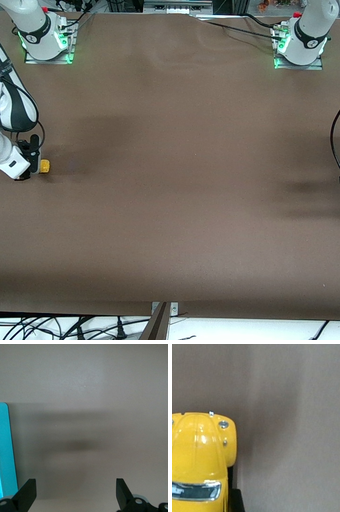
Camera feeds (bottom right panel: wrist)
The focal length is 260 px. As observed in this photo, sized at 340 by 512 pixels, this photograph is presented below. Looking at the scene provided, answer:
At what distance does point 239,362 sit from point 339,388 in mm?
60

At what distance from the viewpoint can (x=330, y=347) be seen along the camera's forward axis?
0.502 ft

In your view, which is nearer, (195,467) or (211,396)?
(195,467)

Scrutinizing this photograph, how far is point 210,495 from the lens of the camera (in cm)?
13.2

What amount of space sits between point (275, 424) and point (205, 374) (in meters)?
0.052

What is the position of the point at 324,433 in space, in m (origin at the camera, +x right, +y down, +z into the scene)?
(0.040, 0.003, 0.163)

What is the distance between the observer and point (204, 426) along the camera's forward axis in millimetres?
136

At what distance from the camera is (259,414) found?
0.159m

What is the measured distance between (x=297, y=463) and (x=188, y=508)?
0.072 meters

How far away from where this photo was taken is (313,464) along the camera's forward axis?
16.6 cm

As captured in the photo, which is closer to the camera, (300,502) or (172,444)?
(172,444)

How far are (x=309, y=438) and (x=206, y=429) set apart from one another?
64 millimetres

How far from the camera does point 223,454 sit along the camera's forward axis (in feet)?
0.453

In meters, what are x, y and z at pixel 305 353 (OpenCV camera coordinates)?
(0.028, -0.043, 0.153)

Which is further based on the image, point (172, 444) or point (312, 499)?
point (312, 499)

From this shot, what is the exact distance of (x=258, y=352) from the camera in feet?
0.497

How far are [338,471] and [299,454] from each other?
25 millimetres

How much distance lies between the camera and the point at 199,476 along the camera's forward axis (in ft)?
0.429

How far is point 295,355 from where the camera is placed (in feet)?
0.502

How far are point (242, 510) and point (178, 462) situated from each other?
0.134 feet

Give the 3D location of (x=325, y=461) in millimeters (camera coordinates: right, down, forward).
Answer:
(41, 20, 166)
